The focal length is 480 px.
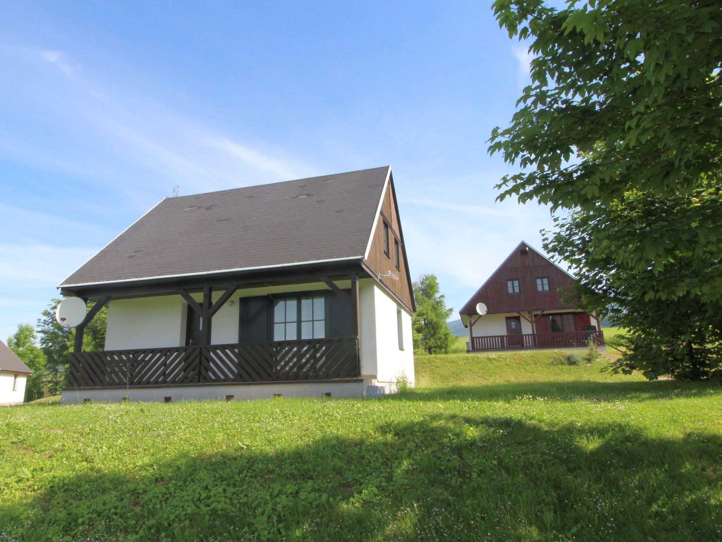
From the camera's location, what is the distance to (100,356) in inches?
505

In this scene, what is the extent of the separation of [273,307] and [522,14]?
9877mm

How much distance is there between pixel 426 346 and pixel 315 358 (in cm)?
2815

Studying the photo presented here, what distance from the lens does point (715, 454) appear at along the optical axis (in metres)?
5.16

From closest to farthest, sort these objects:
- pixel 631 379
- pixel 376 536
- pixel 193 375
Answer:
pixel 376 536
pixel 193 375
pixel 631 379

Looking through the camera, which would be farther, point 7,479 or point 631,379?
point 631,379

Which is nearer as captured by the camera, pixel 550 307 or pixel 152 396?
pixel 152 396

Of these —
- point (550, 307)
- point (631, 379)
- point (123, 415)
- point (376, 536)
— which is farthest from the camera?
point (550, 307)

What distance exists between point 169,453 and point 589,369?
21358 millimetres

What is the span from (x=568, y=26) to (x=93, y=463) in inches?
265

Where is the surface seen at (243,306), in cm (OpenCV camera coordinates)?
(-327, 98, 1348)

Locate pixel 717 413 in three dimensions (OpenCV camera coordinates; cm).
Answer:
(505, 202, 688)

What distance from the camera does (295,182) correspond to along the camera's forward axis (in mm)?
16688

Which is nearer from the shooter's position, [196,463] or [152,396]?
[196,463]

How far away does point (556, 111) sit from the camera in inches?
203

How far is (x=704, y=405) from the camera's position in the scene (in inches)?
298

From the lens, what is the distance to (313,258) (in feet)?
37.5

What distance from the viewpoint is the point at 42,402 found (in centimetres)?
1622

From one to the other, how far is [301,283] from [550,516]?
9.47 metres

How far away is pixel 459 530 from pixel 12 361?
48.8 m

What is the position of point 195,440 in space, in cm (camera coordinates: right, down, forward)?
(-212, 217, 621)

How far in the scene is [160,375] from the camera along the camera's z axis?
1237cm

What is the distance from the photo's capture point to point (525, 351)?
2748 cm
